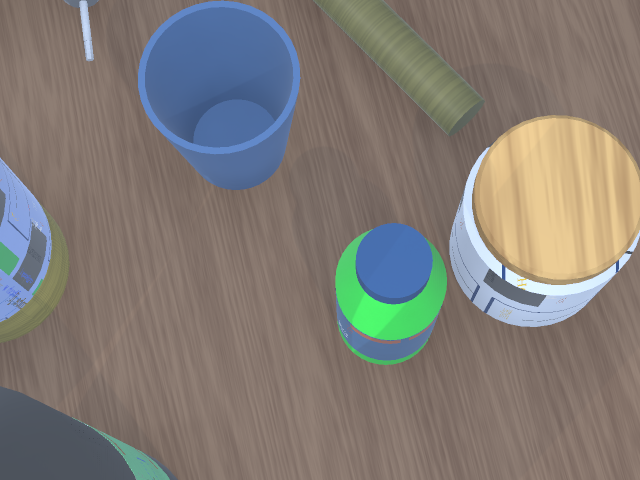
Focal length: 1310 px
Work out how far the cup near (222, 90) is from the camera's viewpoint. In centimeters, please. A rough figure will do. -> 64 centimetres, roughly.
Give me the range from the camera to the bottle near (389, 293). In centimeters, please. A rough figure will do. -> It's roughly 51 centimetres from the lens.
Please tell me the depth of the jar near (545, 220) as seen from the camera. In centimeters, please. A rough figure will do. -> Its depth is about 53 centimetres.
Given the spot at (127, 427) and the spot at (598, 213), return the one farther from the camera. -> The spot at (127, 427) is farther.
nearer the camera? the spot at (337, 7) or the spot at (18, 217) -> That's the spot at (18, 217).
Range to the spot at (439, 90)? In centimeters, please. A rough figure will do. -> The spot at (439, 90) sits about 63 centimetres away.
